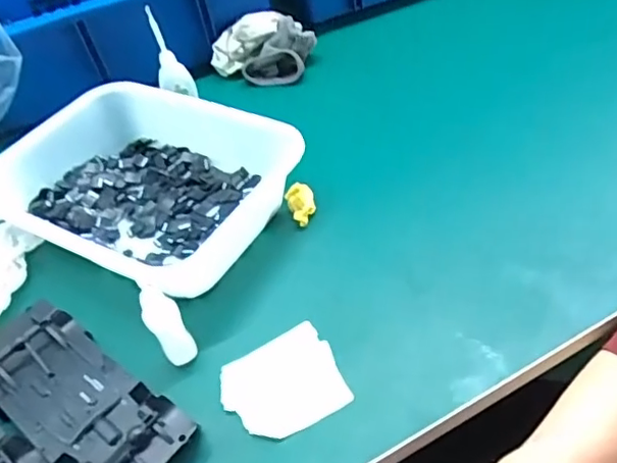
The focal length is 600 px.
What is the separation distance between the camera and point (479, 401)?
1.252ft

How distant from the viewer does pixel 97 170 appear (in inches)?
22.78

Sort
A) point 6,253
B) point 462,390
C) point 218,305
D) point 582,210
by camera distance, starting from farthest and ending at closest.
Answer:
1. point 582,210
2. point 6,253
3. point 218,305
4. point 462,390

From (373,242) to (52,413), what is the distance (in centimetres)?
26.9

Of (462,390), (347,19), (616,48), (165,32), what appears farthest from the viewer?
(616,48)

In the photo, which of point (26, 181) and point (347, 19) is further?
point (347, 19)

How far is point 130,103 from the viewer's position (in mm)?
595

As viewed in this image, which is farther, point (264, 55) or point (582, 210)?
point (582, 210)

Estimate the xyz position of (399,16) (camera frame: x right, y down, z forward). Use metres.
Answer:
(0.117, -0.275, 0.760)

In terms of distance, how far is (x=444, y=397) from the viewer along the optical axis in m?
0.39

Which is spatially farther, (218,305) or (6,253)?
(6,253)

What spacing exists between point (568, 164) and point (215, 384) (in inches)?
32.66

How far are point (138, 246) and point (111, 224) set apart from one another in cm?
3.8

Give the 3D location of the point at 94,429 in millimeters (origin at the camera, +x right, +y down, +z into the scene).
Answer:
(-135, 126, 388)

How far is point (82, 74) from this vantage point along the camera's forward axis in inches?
25.16

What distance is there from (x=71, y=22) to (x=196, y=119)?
178 mm

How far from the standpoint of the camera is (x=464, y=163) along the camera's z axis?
1102mm

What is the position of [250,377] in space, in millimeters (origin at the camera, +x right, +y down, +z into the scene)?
(-40, 100, 413)

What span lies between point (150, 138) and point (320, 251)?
0.22 metres

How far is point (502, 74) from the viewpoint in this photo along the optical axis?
3.187 feet

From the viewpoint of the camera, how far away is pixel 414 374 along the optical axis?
0.40 m

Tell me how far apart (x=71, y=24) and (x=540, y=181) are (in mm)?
811

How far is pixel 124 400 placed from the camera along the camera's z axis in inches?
15.64
